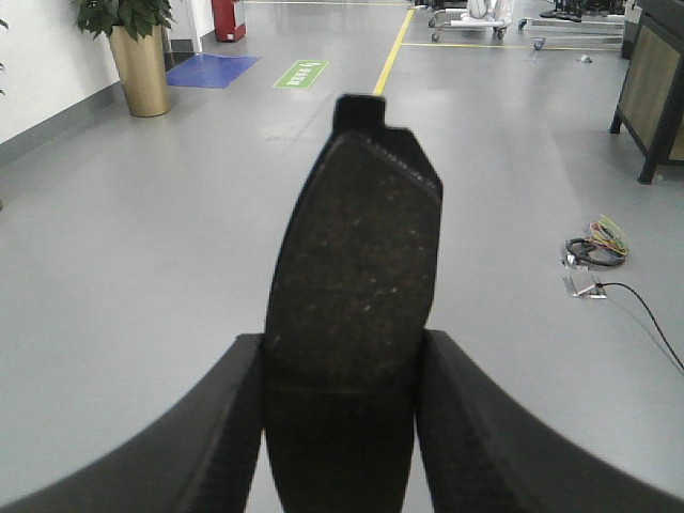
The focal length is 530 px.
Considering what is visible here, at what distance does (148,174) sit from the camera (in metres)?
2.564

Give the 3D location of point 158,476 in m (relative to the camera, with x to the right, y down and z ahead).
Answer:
(-0.022, 0.029, 0.065)

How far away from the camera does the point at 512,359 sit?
1.525m

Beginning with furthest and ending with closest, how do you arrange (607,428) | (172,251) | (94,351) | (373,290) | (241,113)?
(241,113) → (172,251) → (94,351) → (607,428) → (373,290)

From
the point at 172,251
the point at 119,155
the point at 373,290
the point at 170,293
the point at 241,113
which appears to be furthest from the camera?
the point at 241,113

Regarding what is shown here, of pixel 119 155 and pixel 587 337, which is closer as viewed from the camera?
pixel 587 337

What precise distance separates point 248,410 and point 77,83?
3417mm

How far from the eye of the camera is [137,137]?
297.9 centimetres

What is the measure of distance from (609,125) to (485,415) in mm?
3300

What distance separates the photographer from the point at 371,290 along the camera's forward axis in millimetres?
114

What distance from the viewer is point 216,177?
8.220 feet

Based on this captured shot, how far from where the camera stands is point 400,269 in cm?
11.5

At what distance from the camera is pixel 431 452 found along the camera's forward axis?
109 millimetres

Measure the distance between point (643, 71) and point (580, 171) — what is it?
1.871 ft

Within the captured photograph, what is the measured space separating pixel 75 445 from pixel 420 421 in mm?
1430

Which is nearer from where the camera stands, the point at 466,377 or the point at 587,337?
the point at 466,377

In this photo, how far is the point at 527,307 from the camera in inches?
67.44

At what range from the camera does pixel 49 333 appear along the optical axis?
5.339ft

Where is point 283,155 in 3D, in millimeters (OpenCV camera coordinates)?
(-295, -429, 2695)

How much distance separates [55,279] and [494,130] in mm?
2267

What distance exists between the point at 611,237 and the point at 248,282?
1325 millimetres

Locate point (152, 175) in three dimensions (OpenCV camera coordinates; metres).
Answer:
(-0.912, -0.306, 2.552)

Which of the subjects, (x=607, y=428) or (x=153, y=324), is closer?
(x=607, y=428)
